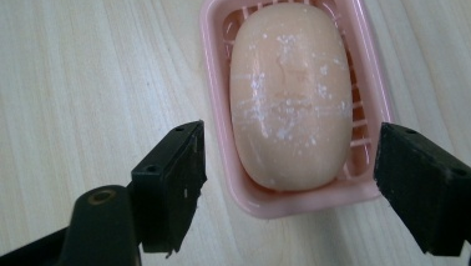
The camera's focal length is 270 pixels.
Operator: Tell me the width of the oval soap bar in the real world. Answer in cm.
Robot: 5.6
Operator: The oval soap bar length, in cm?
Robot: 8.8
